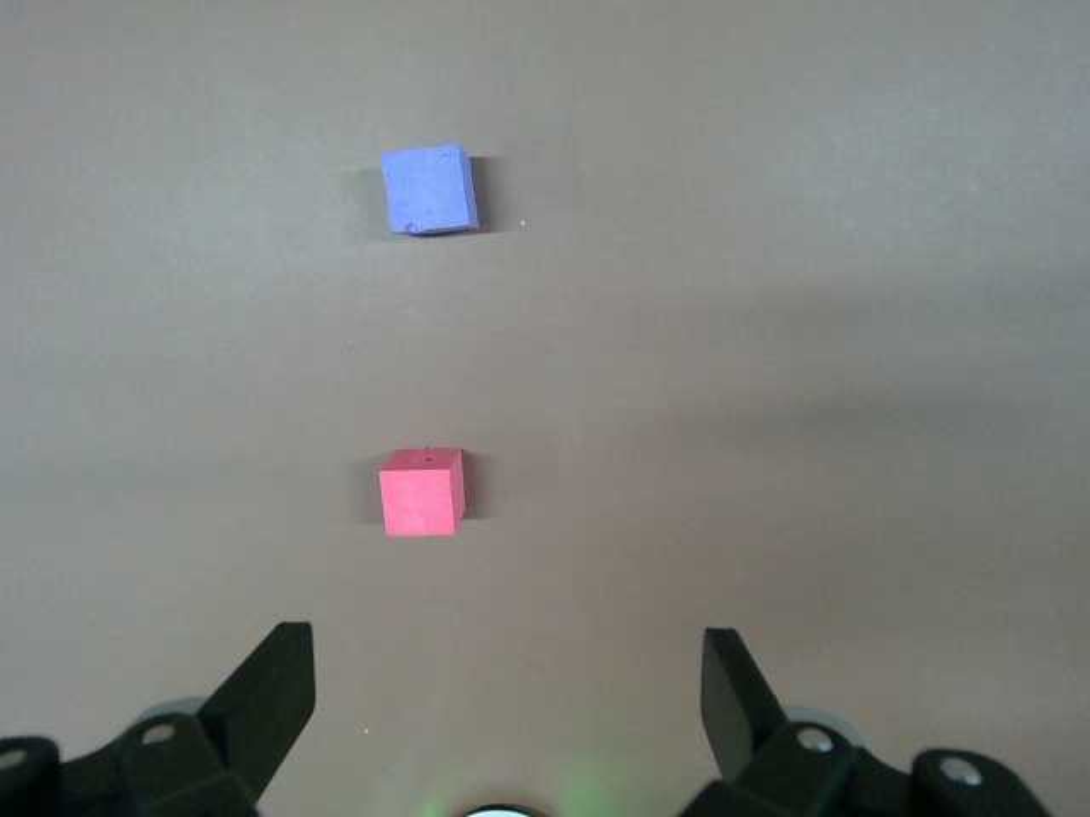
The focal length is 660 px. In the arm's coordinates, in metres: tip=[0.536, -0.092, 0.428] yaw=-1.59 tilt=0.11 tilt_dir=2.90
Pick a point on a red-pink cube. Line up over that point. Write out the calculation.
Red-pink cube: at (423, 496)
Going straight down, the gripper lands at: (550, 389)
Gap right in the picture ≈ -0.106 m
Gap up in the picture ≈ -0.081 m
Picture right, in the arm's axes = (cos(yaw), sin(yaw)) = (cos(-1.59), sin(-1.59)) = (-0.019, -1.000)
Picture up, in the arm's axes = (-sin(yaw), cos(yaw)) = (1.000, -0.019)
Move = gap right * picture right + gap up * picture up = -0.106 * (-0.019, -1.000) + (-0.081) * (1.000, -0.019) = (-0.079, 0.108) m
New position = tip + move = (0.536, -0.092) + (-0.079, 0.108) = (0.457, 0.016) m
Length of the move = sqrt((-0.079)^2 + 0.108^2) = 0.134 m
Already lined up (within 0.02 m)? 0.134 >= 0.02, so no
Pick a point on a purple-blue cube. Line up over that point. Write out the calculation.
Purple-blue cube: at (430, 186)
Going straight down, the gripper lands at: (550, 389)
Gap right in the picture ≈ -0.086 m
Gap up in the picture ≈ 0.166 m
Picture right, in the arm's axes = (cos(yaw), sin(yaw)) = (cos(-1.59), sin(-1.59)) = (-0.019, -1.000)
Picture up, in the arm's axes = (-sin(yaw), cos(yaw)) = (1.000, -0.019)
Move = gap right * picture right + gap up * picture up = -0.086 * (-0.019, -1.000) + 0.166 * (1.000, -0.019) = (0.168, 0.083) m
New position = tip + move = (0.536, -0.092) + (0.168, 0.083) = (0.704, -0.009) m
Length of the move = sqrt(0.168^2 + 0.083^2) = 0.187 m
Already lined up (within 0.02 m)? 0.187 >= 0.02, so no
